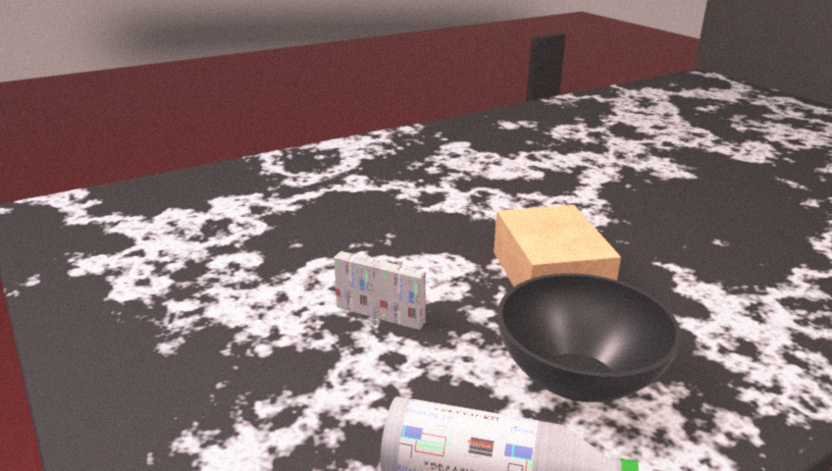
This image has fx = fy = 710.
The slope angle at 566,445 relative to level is 29 deg.
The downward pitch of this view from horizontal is 28 deg.
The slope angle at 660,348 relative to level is 61 deg.
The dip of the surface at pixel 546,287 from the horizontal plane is 77 deg.
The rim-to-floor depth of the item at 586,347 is 2.7 in.
